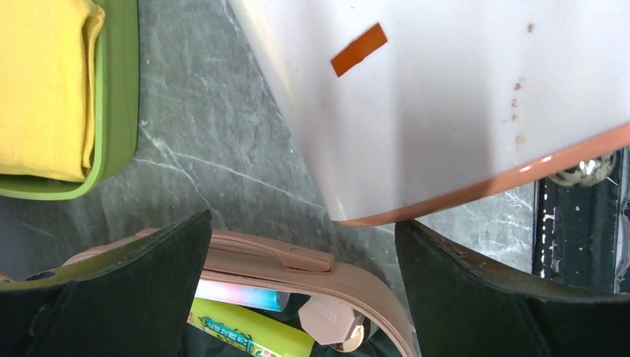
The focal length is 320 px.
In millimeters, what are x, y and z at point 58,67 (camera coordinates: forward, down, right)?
(328, -117, -265)

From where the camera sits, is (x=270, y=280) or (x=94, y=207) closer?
(x=270, y=280)

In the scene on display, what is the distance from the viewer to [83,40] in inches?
12.25

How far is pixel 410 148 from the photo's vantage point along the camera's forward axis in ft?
0.348

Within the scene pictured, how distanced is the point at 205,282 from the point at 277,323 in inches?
3.64

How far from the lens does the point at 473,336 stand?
3.00 inches

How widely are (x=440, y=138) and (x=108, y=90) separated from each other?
36.4 centimetres

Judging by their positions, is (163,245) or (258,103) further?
(258,103)

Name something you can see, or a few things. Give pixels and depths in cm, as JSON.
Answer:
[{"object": "lime-green tube", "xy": [253, 330], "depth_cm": 34.6}, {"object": "cream case", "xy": [460, 97], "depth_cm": 9.3}, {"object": "pink hexagonal cap", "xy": [328, 320], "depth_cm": 30.3}, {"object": "pastel tube", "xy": [238, 295], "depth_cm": 32.7}]

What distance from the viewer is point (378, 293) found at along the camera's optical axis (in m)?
0.288

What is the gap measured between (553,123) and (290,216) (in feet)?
1.047

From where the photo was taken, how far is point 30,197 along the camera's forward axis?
0.375m

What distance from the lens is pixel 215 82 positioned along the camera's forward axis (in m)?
0.384

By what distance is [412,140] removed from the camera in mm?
105

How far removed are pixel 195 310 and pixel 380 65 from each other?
348 mm

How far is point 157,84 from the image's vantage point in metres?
0.403

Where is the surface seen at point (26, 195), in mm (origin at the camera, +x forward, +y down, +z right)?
(376, 18, -342)

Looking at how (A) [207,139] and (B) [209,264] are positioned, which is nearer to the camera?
(B) [209,264]
